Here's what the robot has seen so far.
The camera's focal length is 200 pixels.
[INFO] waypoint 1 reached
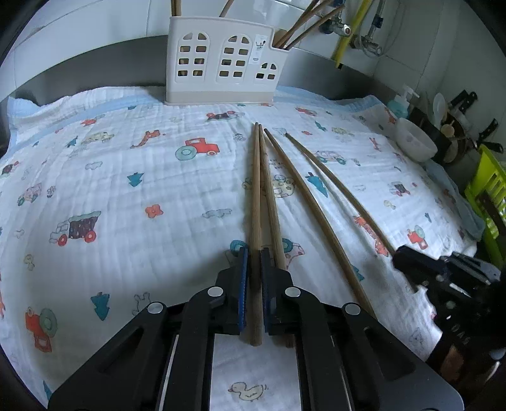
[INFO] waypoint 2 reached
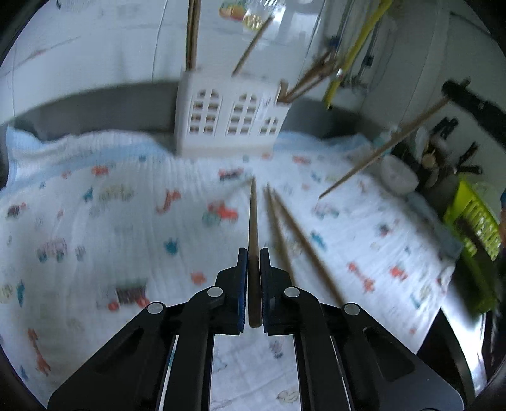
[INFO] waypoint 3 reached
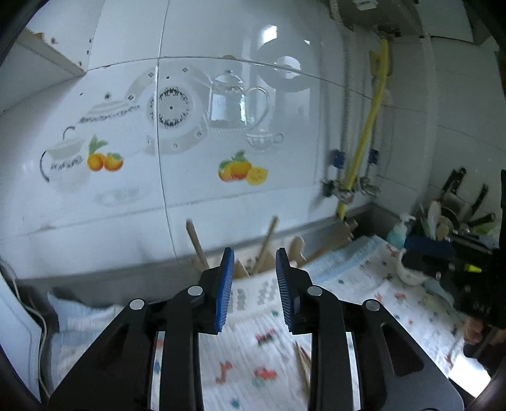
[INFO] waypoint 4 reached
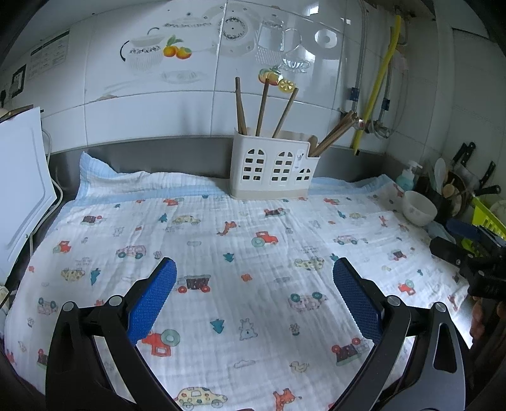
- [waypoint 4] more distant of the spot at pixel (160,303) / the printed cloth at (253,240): The printed cloth at (253,240).
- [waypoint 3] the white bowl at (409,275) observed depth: 364 mm.
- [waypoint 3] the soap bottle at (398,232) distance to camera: 470 mm.
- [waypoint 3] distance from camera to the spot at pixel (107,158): 230 mm.
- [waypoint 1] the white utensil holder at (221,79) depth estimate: 245 mm.
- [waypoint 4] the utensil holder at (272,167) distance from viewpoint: 390 mm.
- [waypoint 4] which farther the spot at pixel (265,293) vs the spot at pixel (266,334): The spot at pixel (265,293).
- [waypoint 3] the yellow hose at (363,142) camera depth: 414 mm.
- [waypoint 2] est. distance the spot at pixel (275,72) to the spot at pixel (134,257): 435 mm.
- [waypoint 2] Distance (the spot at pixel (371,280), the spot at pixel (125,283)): 280 mm.
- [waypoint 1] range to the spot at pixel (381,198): 205 mm.
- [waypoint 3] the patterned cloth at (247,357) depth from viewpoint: 264 mm.
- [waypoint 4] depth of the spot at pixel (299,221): 374 mm.
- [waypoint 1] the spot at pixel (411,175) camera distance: 277 mm.
